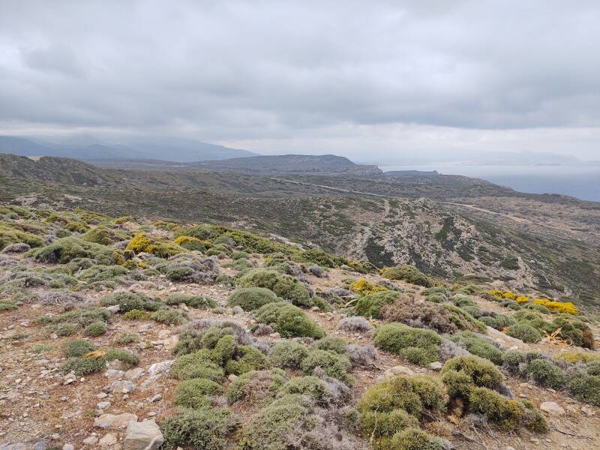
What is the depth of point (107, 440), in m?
4.094
